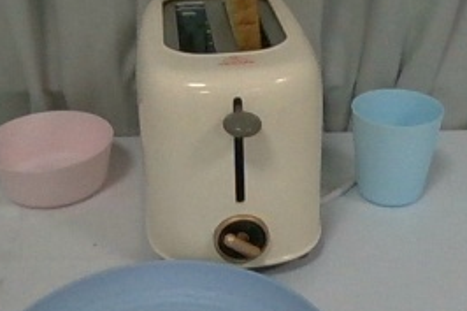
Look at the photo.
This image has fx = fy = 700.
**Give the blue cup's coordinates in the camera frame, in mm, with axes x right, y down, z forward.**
(138, -22, 574)

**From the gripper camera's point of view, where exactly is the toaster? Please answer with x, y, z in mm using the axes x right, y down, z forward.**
(6, -38, 445)

